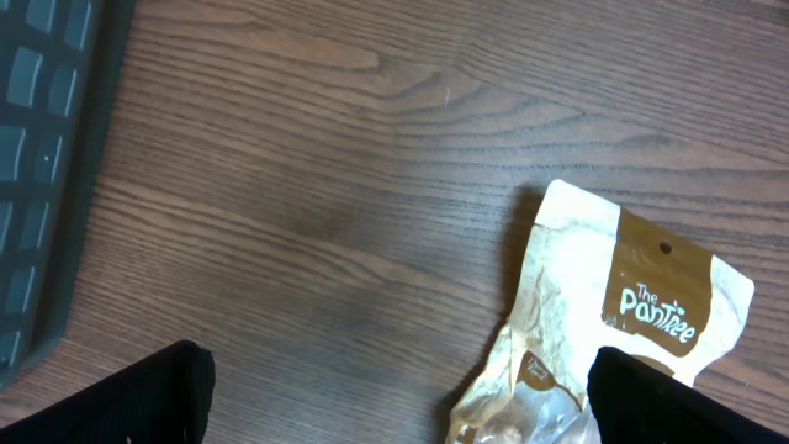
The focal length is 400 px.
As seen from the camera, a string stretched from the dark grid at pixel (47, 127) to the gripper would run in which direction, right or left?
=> Right
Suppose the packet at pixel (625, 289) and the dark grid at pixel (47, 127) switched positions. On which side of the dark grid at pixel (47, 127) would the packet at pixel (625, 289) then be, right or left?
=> Left
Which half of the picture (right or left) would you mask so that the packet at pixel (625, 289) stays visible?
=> Left
